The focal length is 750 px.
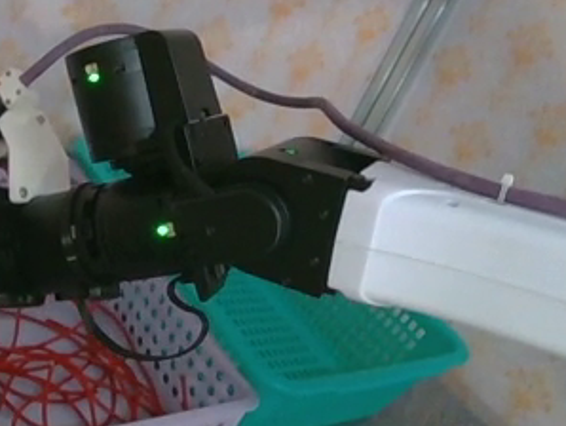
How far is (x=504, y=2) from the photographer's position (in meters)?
0.86

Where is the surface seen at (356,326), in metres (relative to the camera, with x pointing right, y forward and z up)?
(0.071, 0.759, -0.112)

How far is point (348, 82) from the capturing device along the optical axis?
92.8 centimetres

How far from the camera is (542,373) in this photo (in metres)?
0.83

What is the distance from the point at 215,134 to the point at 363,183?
92 millimetres

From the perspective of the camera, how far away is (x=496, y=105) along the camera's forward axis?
2.852 feet

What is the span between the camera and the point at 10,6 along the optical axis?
60.1 cm

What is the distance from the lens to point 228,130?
395 millimetres

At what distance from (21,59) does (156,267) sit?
13.79 inches

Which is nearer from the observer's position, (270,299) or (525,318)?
(525,318)

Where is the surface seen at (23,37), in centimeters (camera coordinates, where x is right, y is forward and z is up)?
(-22.5, 62.5, 15.3)

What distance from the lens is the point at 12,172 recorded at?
41.3 cm

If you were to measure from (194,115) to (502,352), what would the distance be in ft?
1.99

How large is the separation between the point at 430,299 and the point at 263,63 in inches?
21.31

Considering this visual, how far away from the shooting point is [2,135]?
42.1 centimetres

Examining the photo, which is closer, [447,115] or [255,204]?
[255,204]

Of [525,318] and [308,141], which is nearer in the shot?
[525,318]

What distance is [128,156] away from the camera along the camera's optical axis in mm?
366

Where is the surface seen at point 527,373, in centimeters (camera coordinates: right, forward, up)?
(26.0, 84.2, -17.2)

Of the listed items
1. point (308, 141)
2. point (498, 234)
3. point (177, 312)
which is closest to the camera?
point (498, 234)

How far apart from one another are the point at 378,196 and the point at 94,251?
0.512 ft

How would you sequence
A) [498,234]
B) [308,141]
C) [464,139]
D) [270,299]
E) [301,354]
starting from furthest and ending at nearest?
[464,139], [270,299], [301,354], [308,141], [498,234]

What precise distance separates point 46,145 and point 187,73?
0.12 metres
